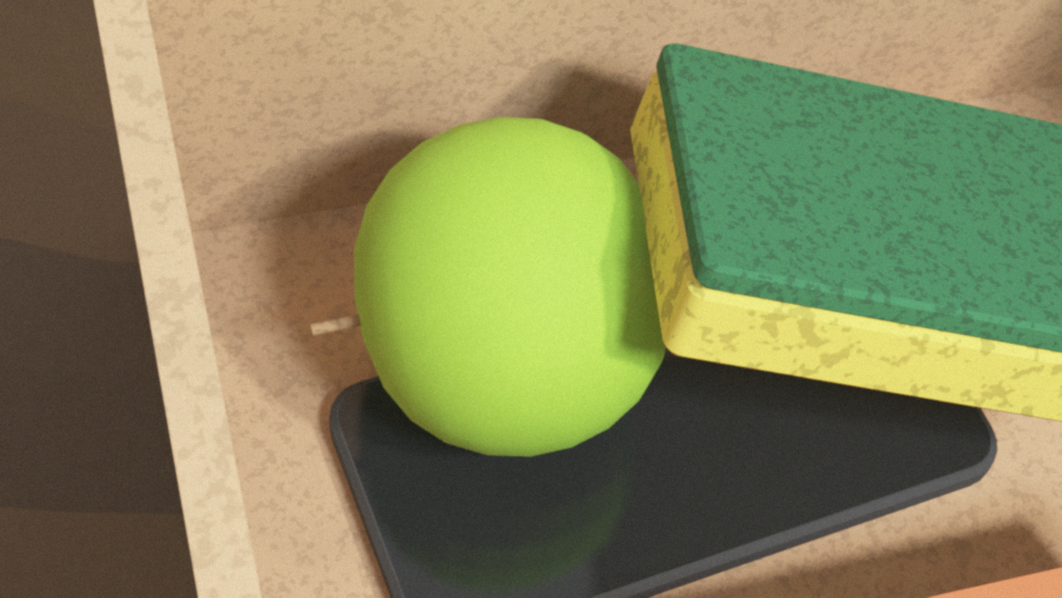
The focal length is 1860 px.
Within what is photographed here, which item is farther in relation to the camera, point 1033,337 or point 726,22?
point 726,22

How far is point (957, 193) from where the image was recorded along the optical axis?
37.3 centimetres

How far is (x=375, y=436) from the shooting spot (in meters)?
0.41

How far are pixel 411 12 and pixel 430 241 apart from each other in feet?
0.20

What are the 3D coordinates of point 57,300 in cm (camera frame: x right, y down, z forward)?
(-11.1, 0.0, 43.7)

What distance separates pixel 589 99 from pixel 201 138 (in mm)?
92

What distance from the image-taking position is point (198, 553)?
0.22 meters

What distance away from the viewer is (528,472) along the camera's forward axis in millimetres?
410

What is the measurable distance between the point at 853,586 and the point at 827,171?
0.10 metres

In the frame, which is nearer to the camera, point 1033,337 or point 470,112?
point 1033,337

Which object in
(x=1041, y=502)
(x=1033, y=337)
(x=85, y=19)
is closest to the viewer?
(x=1033, y=337)

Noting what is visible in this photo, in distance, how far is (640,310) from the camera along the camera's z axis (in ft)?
1.21

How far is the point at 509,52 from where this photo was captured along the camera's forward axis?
0.42m

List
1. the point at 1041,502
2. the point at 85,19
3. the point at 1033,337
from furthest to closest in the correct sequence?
the point at 85,19 > the point at 1041,502 > the point at 1033,337

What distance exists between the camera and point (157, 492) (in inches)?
16.26

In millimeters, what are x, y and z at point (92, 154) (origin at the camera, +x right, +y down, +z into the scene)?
(-108, -36, 460)

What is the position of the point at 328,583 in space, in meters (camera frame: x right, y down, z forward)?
(-0.044, 0.061, 0.401)

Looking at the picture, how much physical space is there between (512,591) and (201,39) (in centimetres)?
13.3

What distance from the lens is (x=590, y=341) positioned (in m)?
0.36

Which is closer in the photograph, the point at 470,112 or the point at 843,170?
the point at 843,170

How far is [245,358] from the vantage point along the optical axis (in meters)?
0.43

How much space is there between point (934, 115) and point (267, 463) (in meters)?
0.16

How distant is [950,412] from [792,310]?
9.9 centimetres
